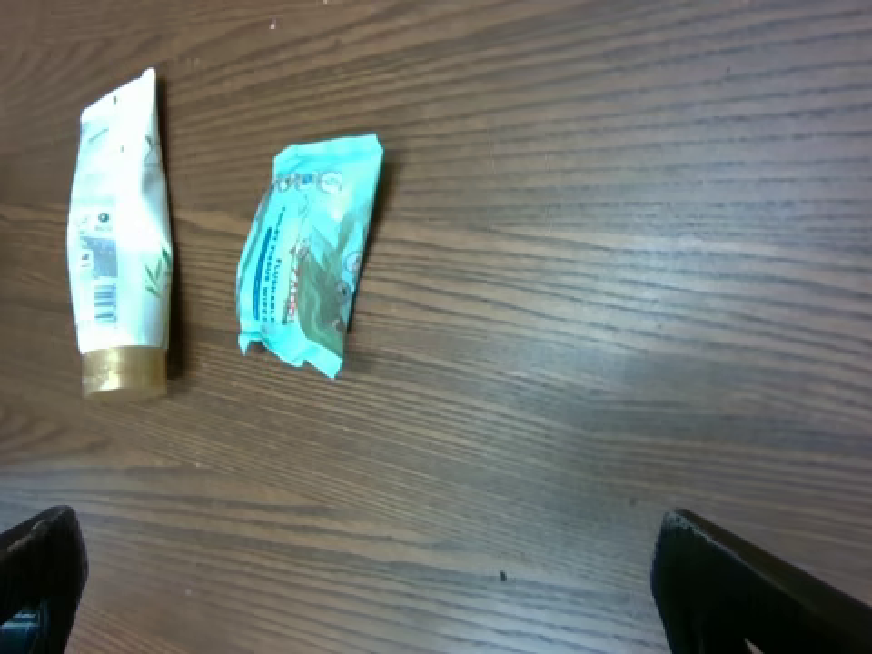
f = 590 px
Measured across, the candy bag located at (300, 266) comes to 60 millimetres.
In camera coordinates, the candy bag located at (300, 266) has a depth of 295 millimetres.
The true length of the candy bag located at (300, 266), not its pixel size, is 119 millimetres.
